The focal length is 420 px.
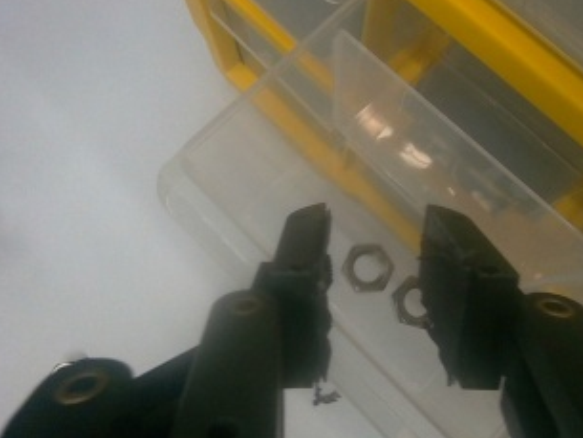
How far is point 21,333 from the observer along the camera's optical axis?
32.1 centimetres

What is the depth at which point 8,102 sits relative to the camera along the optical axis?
36.9 cm

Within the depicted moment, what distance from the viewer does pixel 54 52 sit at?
1.238 ft

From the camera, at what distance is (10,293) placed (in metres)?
0.329

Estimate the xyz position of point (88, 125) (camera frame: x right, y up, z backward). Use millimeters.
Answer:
(-165, 77, -358)

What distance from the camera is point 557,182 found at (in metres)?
0.203

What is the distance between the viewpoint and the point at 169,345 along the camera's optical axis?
31.0 cm

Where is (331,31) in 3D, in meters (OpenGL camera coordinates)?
(0.014, 0.063, -0.138)

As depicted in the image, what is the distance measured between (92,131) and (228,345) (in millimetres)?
341

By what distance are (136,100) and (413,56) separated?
9.51 inches

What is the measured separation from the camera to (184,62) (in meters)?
0.365

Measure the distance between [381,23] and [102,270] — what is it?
0.268 m

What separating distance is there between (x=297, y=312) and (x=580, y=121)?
92mm

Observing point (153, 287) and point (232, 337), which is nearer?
point (232, 337)

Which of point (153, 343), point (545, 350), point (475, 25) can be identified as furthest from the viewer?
point (153, 343)

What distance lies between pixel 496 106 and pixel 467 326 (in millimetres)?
181

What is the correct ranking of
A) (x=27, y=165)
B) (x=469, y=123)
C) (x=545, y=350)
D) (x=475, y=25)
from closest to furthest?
(x=545, y=350), (x=475, y=25), (x=469, y=123), (x=27, y=165)

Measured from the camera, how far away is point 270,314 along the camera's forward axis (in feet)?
0.233

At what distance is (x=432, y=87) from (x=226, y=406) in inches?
8.30

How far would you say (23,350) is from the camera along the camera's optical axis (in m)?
0.317

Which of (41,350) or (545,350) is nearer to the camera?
(545,350)

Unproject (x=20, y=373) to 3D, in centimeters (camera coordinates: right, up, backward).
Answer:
(-19.0, -11.0, -31.4)
